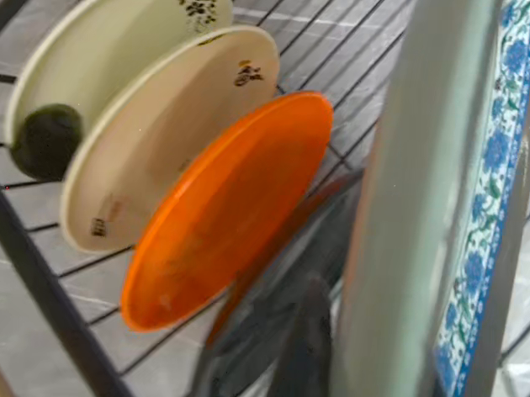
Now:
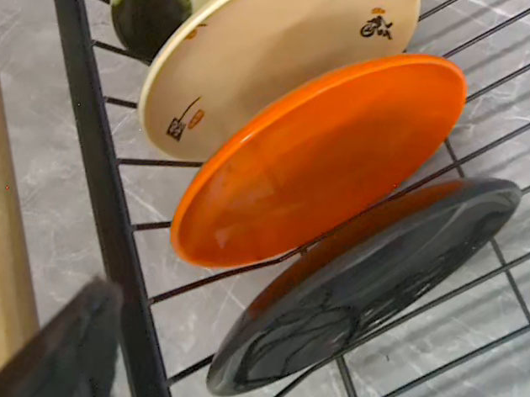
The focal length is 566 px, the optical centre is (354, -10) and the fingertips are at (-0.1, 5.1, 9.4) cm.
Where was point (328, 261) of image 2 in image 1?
[259, 275]
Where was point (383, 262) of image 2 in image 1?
[308, 258]
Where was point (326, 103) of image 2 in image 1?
[225, 156]
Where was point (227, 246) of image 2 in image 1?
[173, 304]
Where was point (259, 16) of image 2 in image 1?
[147, 106]
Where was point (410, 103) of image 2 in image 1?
[292, 130]
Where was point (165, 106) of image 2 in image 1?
[85, 213]
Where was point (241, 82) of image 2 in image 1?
[145, 162]
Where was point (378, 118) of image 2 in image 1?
[269, 151]
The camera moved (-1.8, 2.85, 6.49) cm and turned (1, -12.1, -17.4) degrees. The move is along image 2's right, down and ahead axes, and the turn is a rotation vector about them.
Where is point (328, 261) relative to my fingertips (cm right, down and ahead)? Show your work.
Same point in image 1: (259, 275)
Lens distortion: small, but non-square pixels can throw off triangulation
Depth by eye ~ 19.0 cm
Right of the camera ~ -0.8 cm
Down from the camera ~ 8.5 cm
Offset = (right, down, depth) - fingertips = (-0.8, 8.5, 19.0) - (-0.1, 5.1, 9.4) = (-0.7, 3.4, 9.6) cm
Between the fingers? no
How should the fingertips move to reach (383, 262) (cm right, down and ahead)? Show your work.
Same point in image 1: (308, 258)
Lens distortion: small, but non-square pixels can throw off triangulation
Depth by eye ~ 20.8 cm
Right of the camera ~ 1.1 cm
Down from the camera ~ 9.3 cm
Offset = (right, down, depth) - fingertips = (1.1, 9.3, 20.8) - (-0.1, 5.1, 9.4) = (1.2, 4.2, 11.4) cm
Between the fingers? no
